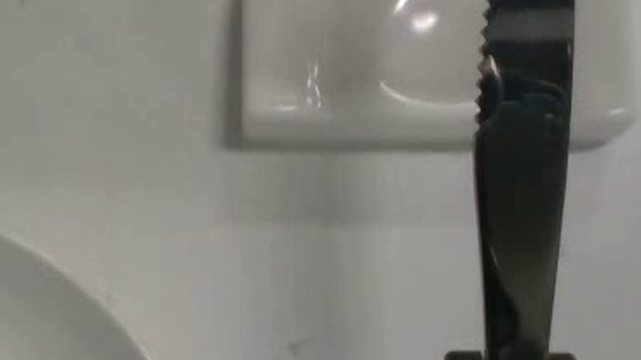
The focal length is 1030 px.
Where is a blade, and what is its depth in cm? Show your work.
Position in the image: (522, 137)
Endpoints: (479, 101), (570, 105)
Apparent size = sqrt((570 - 479)^2 + (105 - 101)^2) = 91 px
Actual size: about 1.4 cm
Distance = focal length * actual size / apparent size = 1030 * 1.4 / 91 = 15.8 cm
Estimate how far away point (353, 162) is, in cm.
27.1
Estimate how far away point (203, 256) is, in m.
0.267
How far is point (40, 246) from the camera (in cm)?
26.3
